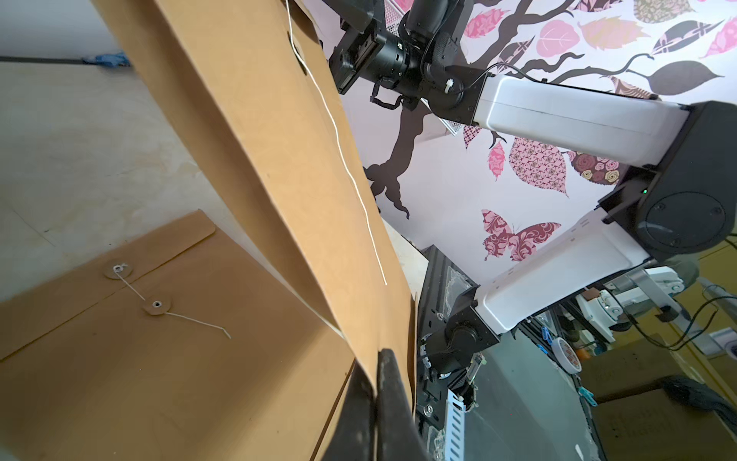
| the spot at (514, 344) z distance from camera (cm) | 64.6 |
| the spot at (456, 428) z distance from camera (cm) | 40.0 |
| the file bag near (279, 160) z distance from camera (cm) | 6.9 |
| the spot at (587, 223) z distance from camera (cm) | 29.3 |
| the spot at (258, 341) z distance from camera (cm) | 31.5 |
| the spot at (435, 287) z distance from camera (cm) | 60.3 |
